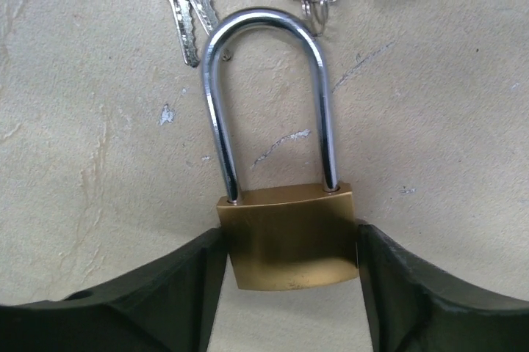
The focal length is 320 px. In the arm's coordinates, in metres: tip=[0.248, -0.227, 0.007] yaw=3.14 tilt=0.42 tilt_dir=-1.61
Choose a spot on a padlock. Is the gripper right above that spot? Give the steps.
Padlock: pixel (291, 238)
Spot straight below the gripper: (293, 232)
Error right in the image ~ 0.000 m
Error up in the image ~ 0.005 m
Image right, in the arm's axes = (cos(yaw), sin(yaw)) = (cos(3.14), sin(3.14)) = (-1.000, 0.002)
Image up, in the arm's axes = (-sin(yaw), cos(yaw)) = (-0.002, -1.000)
Move = error right * image right + error up * image up = 0.000 * (-1.000, 0.002) + 0.005 * (-0.002, -1.000) = (0.000, -0.005) m
New position = tip + move = (0.248, -0.227) + (0.000, -0.005) = (0.248, -0.232) m
Distance to move = sqrt(0.000**2 + (-0.005)**2) = 0.005 m
Lined up (within 0.02 m)? 0.005 < 0.02, so yes
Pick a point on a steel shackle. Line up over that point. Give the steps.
Steel shackle: pixel (269, 18)
Spot straight below the gripper: (293, 232)
Error right in the image ~ -0.007 m
Error up in the image ~ 0.090 m
Image right, in the arm's axes = (cos(yaw), sin(yaw)) = (cos(3.14), sin(3.14)) = (-1.000, 0.002)
Image up, in the arm's axes = (-sin(yaw), cos(yaw)) = (-0.002, -1.000)
Move = error right * image right + error up * image up = -0.007 * (-1.000, 0.002) + 0.090 * (-0.002, -1.000) = (0.007, -0.090) m
New position = tip + move = (0.248, -0.227) + (0.007, -0.090) = (0.255, -0.317) m
Distance to move = sqrt(0.007**2 + (-0.090)**2) = 0.090 m
Lined up before moving (within 0.02 m)? 0.090 >= 0.02, so no
